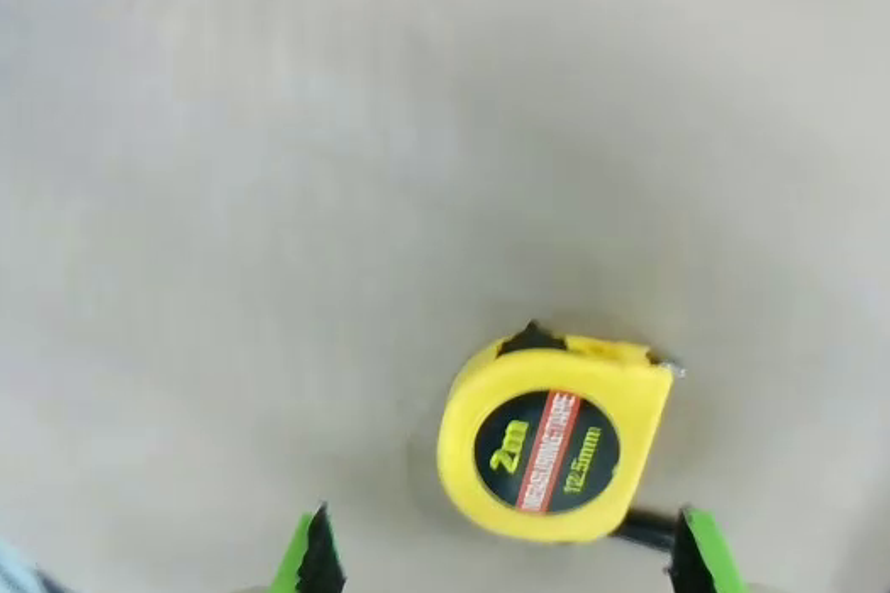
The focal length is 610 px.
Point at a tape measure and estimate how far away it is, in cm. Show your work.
Location: (550, 443)
Edges: (517, 535), (577, 336)
Span in pixels = sqrt((577 - 517)**2 + (535 - 336)**2) = 208 px
Physical span ~ 5.9 cm
Distance from the camera = focal length * physical span / span in pixels = 610 * 5.9 / 208 = 17.3 cm
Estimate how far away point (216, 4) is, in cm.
13.9
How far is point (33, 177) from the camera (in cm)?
15.6
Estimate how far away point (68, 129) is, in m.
0.15
